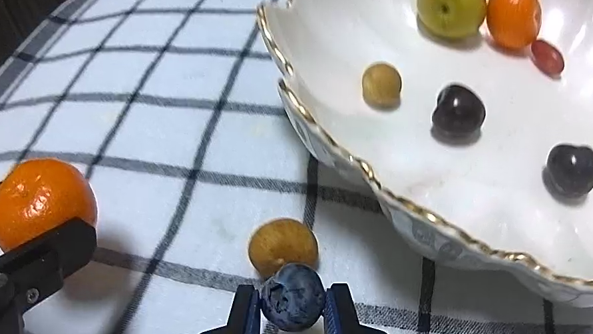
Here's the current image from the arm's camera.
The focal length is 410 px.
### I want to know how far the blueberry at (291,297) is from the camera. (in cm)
11.2 cm.

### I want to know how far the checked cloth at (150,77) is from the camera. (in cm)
25.5 cm.

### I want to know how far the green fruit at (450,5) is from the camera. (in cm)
22.7 cm.

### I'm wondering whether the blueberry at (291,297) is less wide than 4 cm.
Yes.

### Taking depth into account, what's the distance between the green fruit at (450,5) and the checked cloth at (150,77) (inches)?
7.9 in.

